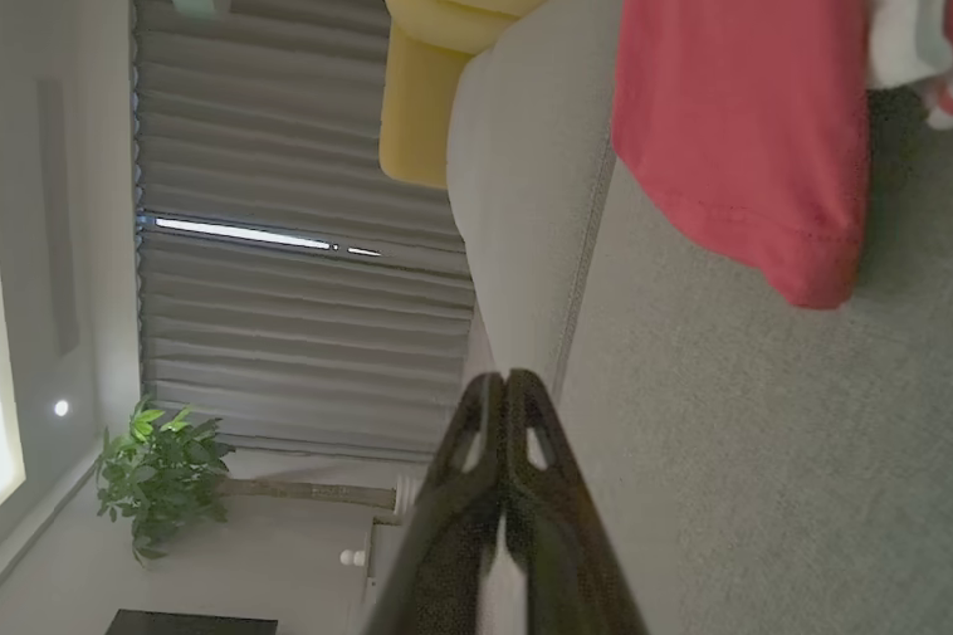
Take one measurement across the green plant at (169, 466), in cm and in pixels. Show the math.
True size ~ 70.4 cm
Endpoints: (98, 509), (217, 439)
Size in pixels = sqrt((217 - 98)**2 + (509 - 439)**2) = 138 px
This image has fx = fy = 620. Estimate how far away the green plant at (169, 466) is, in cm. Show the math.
Distance from the camera = focal length * true size / size in pixels = 620 * 70.4 / 138 = 316.3 cm
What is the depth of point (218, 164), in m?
3.490
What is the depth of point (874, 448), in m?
0.153
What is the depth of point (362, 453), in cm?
430.1
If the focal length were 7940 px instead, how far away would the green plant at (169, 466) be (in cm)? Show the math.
Distance from the camera = focal length * true size / size in pixels = 7940 * 70.4 / 138 = 4050.6 cm
